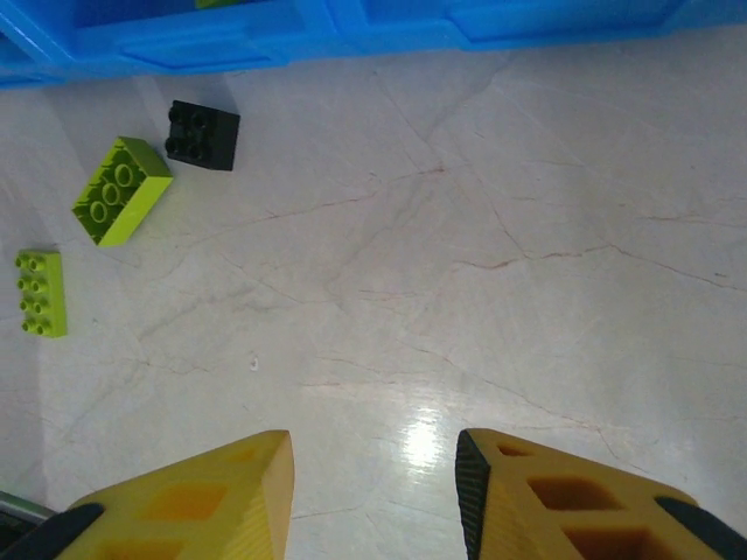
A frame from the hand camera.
Tell me which of the pale worktop and the lime-green studded brick at (40, 294) sits nearer to the lens.
pale worktop
Give me the width of the black brick at (203, 134), please. Use centimetres. Digits only.
3.7
need distance the lime-green studded brick at (40, 294) to the pale worktop at (525, 292)
Use centimetres. Digits only.
33.2
